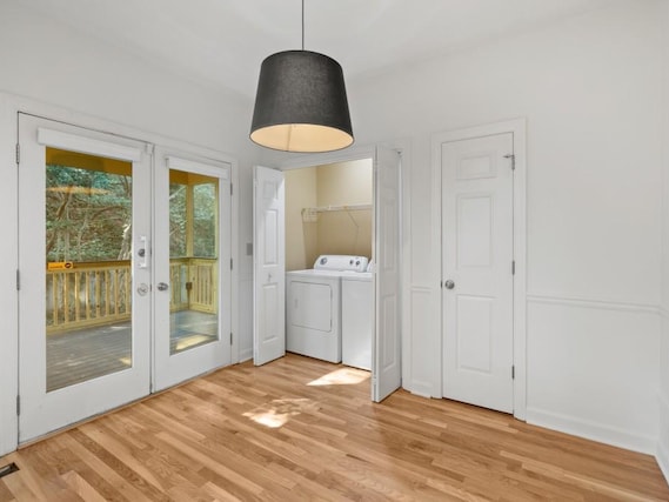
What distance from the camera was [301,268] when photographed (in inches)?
191

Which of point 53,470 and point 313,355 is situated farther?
point 313,355

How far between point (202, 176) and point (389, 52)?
6.61 feet

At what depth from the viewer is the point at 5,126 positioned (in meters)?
2.18

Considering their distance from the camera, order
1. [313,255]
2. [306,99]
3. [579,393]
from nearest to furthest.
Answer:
[306,99] → [579,393] → [313,255]

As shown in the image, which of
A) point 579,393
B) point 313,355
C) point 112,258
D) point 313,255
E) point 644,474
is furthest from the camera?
point 313,255

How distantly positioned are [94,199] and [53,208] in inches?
10.3

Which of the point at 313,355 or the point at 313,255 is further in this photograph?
the point at 313,255

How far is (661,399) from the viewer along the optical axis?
1.99 meters

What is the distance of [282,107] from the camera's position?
4.84 feet

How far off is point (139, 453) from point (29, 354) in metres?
0.96

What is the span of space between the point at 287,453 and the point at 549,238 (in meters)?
2.25

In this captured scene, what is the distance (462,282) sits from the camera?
2728 mm

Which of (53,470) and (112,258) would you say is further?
(112,258)

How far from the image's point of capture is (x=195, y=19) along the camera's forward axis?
7.95 feet

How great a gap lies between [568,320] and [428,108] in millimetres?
1943

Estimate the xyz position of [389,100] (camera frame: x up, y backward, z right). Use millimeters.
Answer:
(1354, -3087, 503)

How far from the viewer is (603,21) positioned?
7.11 feet

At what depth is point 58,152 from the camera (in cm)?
242

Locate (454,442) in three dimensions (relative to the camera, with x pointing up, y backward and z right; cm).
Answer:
(-124, -220, 78)

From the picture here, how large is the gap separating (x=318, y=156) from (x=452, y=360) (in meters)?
2.26

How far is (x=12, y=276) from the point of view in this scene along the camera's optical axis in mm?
2218

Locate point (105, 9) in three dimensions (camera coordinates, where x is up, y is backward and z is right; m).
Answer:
(1.57, -2.30, -1.48)
